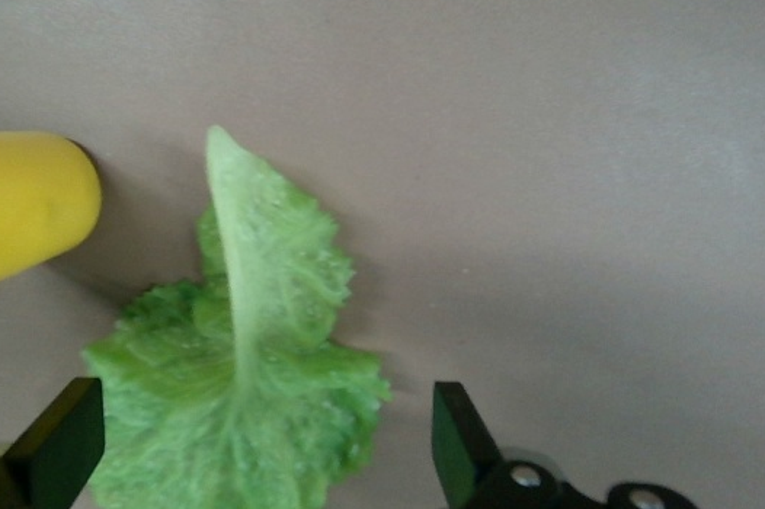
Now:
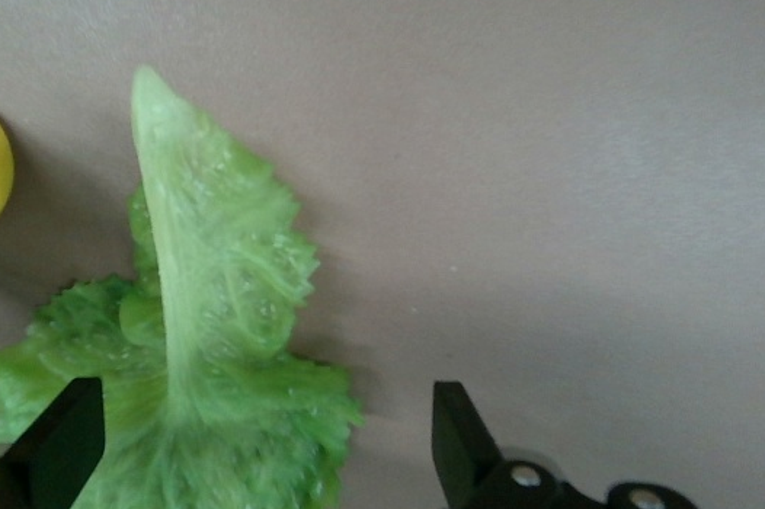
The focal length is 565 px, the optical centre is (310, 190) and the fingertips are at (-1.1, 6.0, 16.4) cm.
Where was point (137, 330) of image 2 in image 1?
[208, 326]
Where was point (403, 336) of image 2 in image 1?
[424, 327]
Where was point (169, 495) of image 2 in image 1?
[237, 454]
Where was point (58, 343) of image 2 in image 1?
[142, 335]
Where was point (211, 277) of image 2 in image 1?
[269, 285]
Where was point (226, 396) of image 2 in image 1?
[281, 378]
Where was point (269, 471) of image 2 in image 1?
[314, 436]
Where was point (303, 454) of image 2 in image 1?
[341, 422]
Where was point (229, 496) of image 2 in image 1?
[283, 455]
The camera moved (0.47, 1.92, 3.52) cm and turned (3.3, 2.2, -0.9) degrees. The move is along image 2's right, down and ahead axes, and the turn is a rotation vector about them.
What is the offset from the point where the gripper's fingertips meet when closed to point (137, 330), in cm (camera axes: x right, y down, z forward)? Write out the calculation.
In image 1: (208, 326)
Lens distortion: small
Corrected for the turn = (208, 326) rotated by (-3.3, -2.2, 0.9) degrees = (181, 360)
Shift in x = 181 - 137 = 44 px
Pixels from centre = 181 - 310 = -129 px
Depth = (focal length * move right - pixels from centre * move ahead) / shift = (565 * 0.47 - (-129) * 3.52) / 44 = (265.55 - (-454.08)) / 44 = 719.63 / 44 = 16.4 cm
Right of the camera = (x - centre x) * depth / focal length = (137 - 310) * 16.4 / 565 = -5.0 cm
Down from the camera = (y - centre y) * depth / focal length = (330 - 190) * 16.4 / 565 = 4.1 cm
Offset = (right, down, depth) - fingertips = (-5.0, 4.1, 16.4) - (-1.1, 6.0, 16.4) = (-3.9, -1.9, 0.0) cm
Is that point where the fingertips would close? no
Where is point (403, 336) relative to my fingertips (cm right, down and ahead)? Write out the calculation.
In image 1: (424, 327)
Lens distortion: small
Corrected for the turn = (424, 327) rotated by (-3.3, -2.2, 0.9) degrees = (401, 363)
Shift in y = 363 - 336 = 27 px
Pixels from centre = 363 - 190 = 173 px
Depth = (focal length * move down - pixels from centre * move ahead) / shift = (565 * 1.92 - 173 * 3.52) / 27 = (1084.8 - 608.96) / 27 = 475.84 / 27 = 17.6 cm
Right of the camera = (x - centre x) * depth / focal length = (403 - 310) * 17.6 / 565 = 2.9 cm
Down from the camera = (y - centre y) * depth / focal length = (336 - 190) * 17.6 / 565 = 4.5 cm
Offset = (right, down, depth) - fingertips = (2.9, 4.5, 17.6) - (-1.1, 6.0, 16.4) = (4.0, -1.5, 1.2) cm
Is that point where the fingertips would close? maybe
